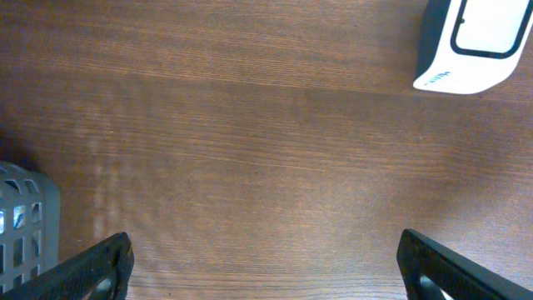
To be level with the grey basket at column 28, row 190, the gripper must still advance 17.0 centimeters.
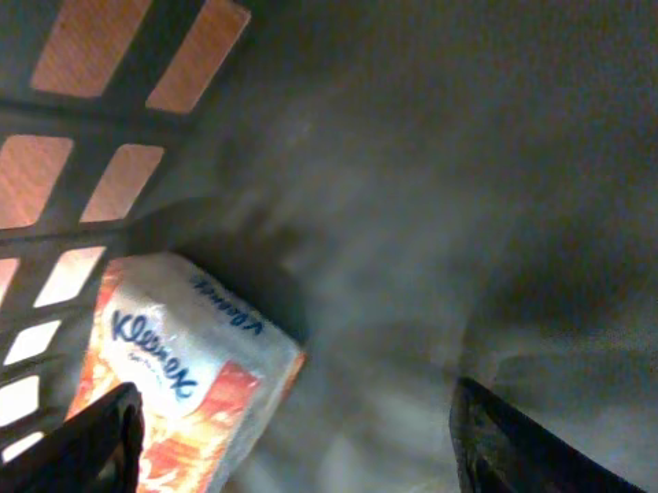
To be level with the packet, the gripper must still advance 1.4 centimeters.
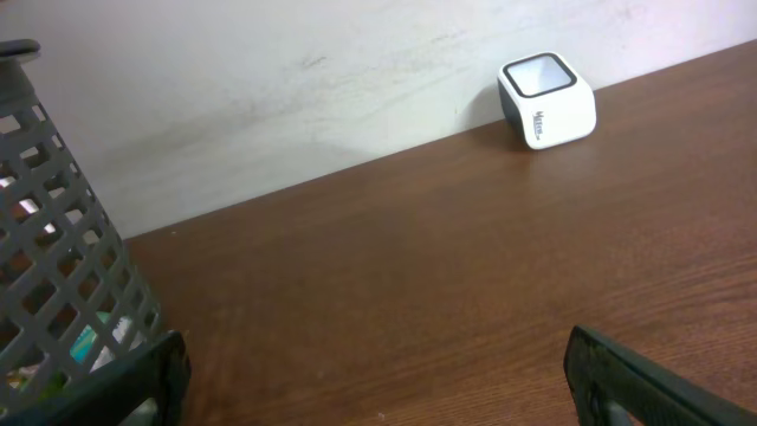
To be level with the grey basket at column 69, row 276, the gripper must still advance 15.0 centimeters.
